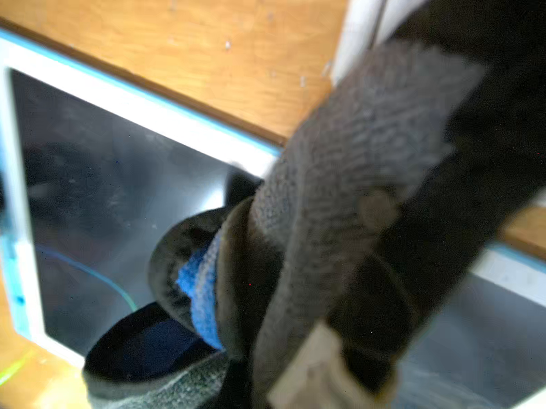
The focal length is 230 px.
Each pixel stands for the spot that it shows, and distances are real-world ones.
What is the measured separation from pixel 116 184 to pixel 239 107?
0.062 metres

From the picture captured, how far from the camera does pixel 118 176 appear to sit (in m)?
0.091

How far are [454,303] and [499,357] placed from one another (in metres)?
0.028

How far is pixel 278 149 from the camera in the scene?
3.04 inches

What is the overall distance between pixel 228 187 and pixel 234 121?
2.2cm

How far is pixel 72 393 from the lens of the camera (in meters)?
0.173

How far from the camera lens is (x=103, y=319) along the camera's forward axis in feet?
0.418

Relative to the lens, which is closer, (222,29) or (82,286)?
(222,29)

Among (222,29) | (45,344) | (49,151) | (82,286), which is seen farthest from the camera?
(45,344)

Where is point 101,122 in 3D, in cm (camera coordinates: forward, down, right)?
(8.4, -3.0, -6.7)

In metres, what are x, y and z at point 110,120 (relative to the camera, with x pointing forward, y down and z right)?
(0.083, -0.030, -0.063)

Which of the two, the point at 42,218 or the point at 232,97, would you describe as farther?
the point at 42,218

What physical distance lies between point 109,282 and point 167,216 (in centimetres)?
5.8

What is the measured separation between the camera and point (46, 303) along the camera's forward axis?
0.133 meters

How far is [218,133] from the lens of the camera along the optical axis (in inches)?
3.09

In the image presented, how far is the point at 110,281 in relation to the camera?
0.114 metres

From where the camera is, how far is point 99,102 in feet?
0.267
